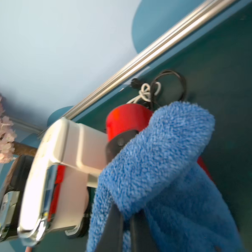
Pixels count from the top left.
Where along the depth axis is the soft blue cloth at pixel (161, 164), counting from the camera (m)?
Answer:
0.075 m.
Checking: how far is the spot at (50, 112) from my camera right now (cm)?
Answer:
75.5 cm.
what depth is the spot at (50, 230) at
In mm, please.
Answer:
218 mm.
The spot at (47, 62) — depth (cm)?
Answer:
51.3 cm.
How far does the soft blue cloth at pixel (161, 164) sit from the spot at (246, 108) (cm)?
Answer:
30.6 cm.
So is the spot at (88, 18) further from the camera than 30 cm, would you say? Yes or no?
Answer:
Yes.
